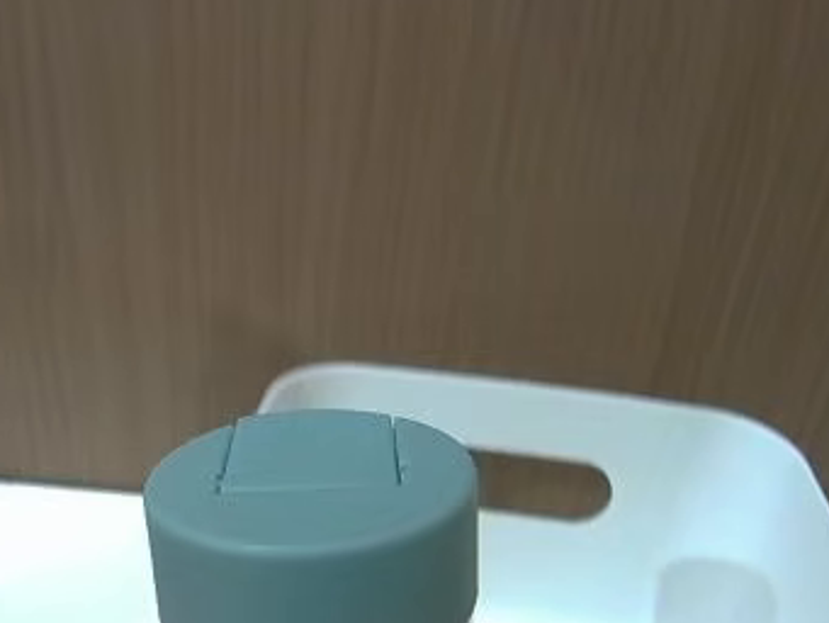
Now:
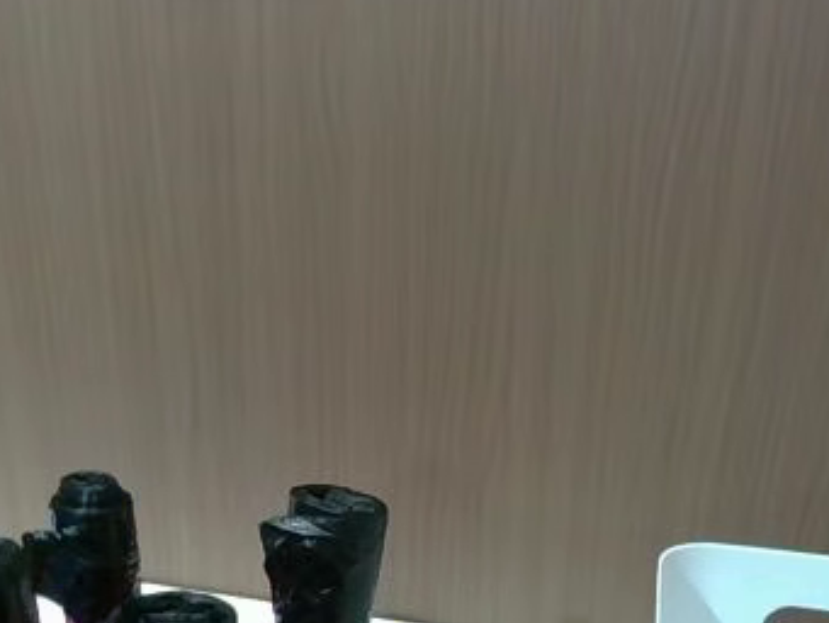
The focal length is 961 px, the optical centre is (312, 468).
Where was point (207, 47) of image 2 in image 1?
out of view
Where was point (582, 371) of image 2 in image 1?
[155, 130]
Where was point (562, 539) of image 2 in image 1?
[161, 362]
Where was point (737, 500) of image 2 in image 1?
[370, 305]
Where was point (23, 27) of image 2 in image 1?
out of view
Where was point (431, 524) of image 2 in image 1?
out of view
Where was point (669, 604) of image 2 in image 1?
hidden
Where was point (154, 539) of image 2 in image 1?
out of view
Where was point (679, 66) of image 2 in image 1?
out of view
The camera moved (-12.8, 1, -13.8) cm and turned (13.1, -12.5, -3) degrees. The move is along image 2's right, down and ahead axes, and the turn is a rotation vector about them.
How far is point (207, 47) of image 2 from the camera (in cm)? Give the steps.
Same point in image 1: out of view, so can't triangulate
Estimated depth ≈ 56.3 cm
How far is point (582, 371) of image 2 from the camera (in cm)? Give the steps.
Same point in image 1: (155, 130)
Lens distortion: small
Without the rotation = (155, 130) rotated by (-13.1, 12.5, 3) degrees = (381, 363)
Shift in x = 381 − 582 = -201 px
Pixels from centre = 381 − 312 = 69 px
Depth = (focal length × move right − pixels from centre × move ahead) ÷ shift = (961 × (-12.8) − 69 × (-13.8)) ÷ (-201) = (-12300.8 − (-952.2)) ÷ (-201) = -11348.6 ÷ (-201) = 56.5 cm
